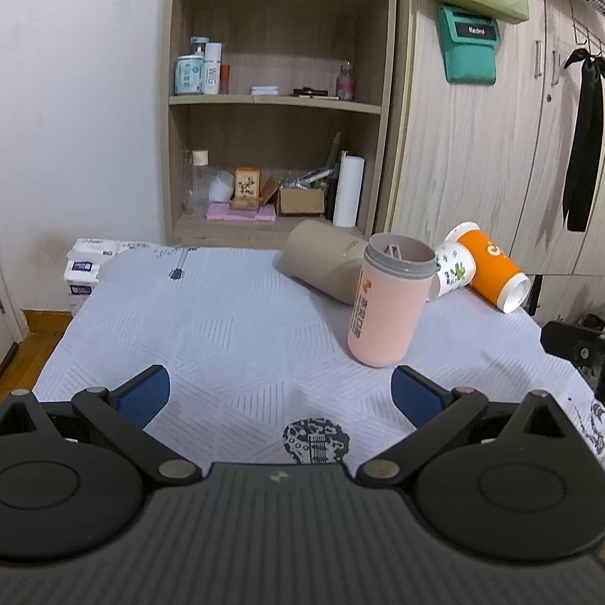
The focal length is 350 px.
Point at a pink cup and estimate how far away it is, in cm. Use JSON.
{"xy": [394, 282], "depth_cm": 25.5}
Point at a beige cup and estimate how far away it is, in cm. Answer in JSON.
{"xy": [322, 255], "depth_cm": 38.0}
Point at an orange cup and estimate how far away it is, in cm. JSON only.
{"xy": [498, 280], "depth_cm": 39.5}
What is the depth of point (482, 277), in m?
0.416
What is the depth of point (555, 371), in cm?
29.9
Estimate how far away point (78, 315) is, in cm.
34.0
